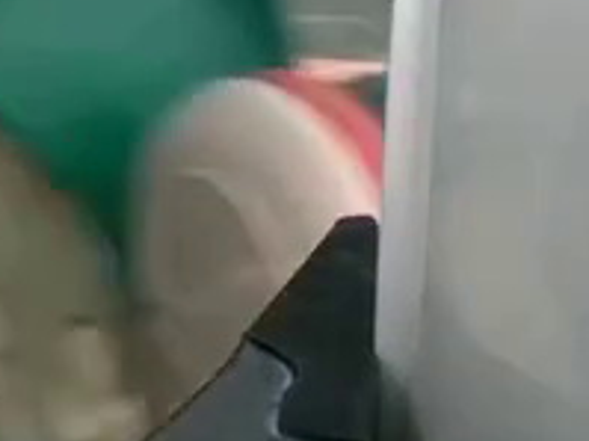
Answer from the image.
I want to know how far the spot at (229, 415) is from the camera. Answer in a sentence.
The spot at (229, 415) sits about 6.7 cm away.
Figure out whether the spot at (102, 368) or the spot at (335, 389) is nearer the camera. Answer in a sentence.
That would be the spot at (335, 389).
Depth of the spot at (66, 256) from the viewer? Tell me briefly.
37.5 cm or so.
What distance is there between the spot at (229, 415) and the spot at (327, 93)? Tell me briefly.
Around 41.4 cm, point to point.
